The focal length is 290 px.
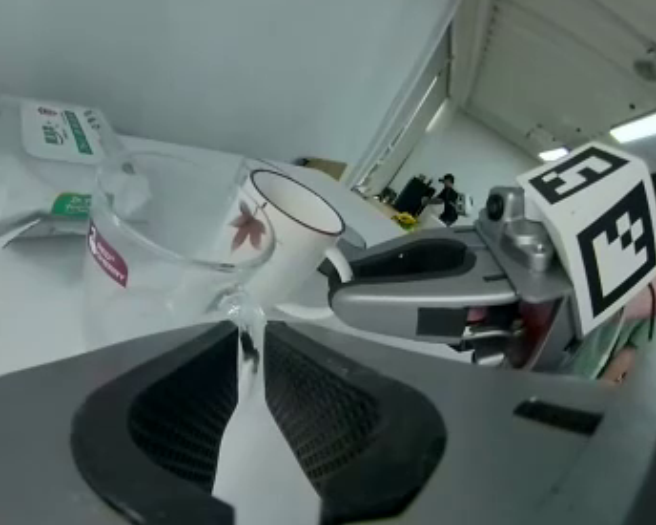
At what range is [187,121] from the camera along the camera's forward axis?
1.638ft

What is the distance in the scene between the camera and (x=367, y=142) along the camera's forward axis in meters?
1.647

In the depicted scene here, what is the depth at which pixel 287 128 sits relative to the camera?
0.836 m

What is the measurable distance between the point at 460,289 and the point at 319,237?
0.084 meters

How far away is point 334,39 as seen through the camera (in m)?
0.715

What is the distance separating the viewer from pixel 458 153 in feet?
14.320

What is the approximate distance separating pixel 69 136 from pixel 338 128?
1.171 metres

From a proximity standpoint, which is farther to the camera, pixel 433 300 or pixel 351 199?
pixel 351 199

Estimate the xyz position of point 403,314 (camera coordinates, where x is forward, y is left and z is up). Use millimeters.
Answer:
(166, -41, -28)

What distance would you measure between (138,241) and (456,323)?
0.158m

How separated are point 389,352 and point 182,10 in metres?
0.547

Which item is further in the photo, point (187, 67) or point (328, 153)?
point (328, 153)

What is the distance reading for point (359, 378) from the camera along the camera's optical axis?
75mm

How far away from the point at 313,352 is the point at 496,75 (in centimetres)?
423.5

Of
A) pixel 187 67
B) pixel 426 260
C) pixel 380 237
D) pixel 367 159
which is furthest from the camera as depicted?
pixel 367 159

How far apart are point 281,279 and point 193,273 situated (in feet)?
0.303

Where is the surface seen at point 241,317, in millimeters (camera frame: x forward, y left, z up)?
(115, 34, -23)

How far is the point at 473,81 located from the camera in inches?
136.08

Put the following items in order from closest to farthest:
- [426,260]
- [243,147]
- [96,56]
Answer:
[426,260]
[96,56]
[243,147]

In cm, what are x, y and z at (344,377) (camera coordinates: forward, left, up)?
(7.7, -0.5, -2.9)

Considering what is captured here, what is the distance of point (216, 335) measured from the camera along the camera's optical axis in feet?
0.327

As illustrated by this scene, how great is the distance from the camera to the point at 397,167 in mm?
4567

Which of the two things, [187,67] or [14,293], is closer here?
[14,293]
